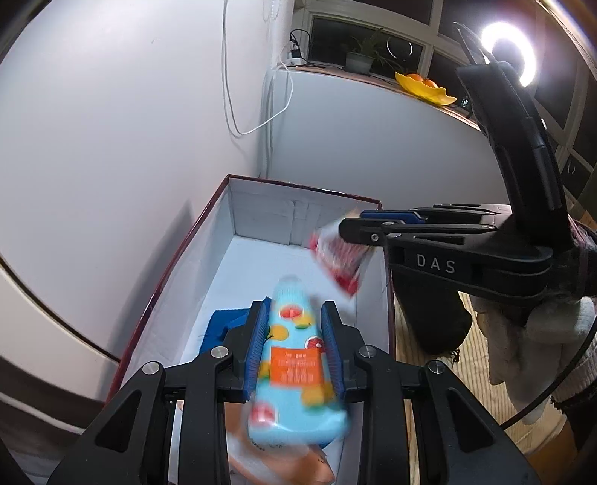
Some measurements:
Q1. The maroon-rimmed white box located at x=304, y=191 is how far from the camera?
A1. 26.2cm.

